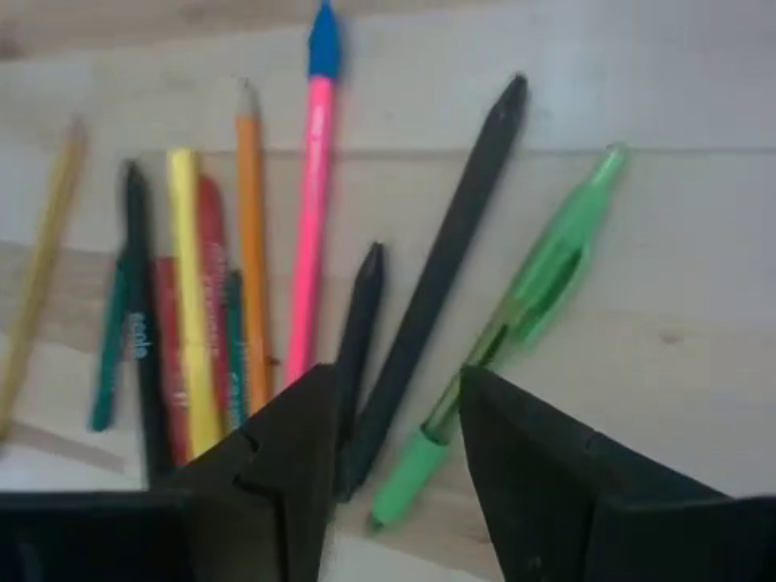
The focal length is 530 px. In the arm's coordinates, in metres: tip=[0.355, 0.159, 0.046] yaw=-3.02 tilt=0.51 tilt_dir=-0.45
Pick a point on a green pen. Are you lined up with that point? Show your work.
Green pen: at (547, 280)
Spot straight below the gripper: (467, 338)
Gap right in the image ≈ 0.024 m
Gap up in the image ≈ 0.019 m
Image right, in the arm's axes = (cos(yaw), sin(yaw)) = (cos(-3.02), sin(-3.02)) = (-0.993, -0.121)
Image up, in the arm's axes = (-sin(yaw), cos(yaw)) = (0.121, -0.993)
Move = gap right × image right + gap up × image up = 0.024 × (-0.993, -0.121) + 0.019 × (0.121, -0.993) = (-0.022, -0.022) m
Goal = tip + move = (0.355, 0.159) + (-0.022, -0.022) = (0.333, 0.137) m
Distance to move = √((-0.022)² + (-0.022)²) = 0.031 m
Lined up (within 0.02 m)? 0.031 ≥ 0.02, so no
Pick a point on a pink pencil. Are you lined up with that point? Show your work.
Pink pencil: at (324, 41)
Spot straight below the gripper: (467, 338)
Gap right in the image ≈ -0.048 m
Gap up in the image ≈ 0.095 m
Image right, in the arm's axes = (cos(yaw), sin(yaw)) = (cos(-3.02), sin(-3.02)) = (-0.993, -0.121)
Image up, in the arm's axes = (-sin(yaw), cos(yaw)) = (0.121, -0.993)
Move = gap right × image right + gap up × image up = -0.048 × (-0.993, -0.121) + 0.095 × (0.121, -0.993) = (0.059, -0.089) m
Goal = tip + move = (0.355, 0.159) + (0.059, -0.089) = (0.414, 0.070) m
Distance to move = √(0.059² + (-0.089)²) = 0.107 m
Lined up (within 0.02 m)? 0.107 ≥ 0.02, so no
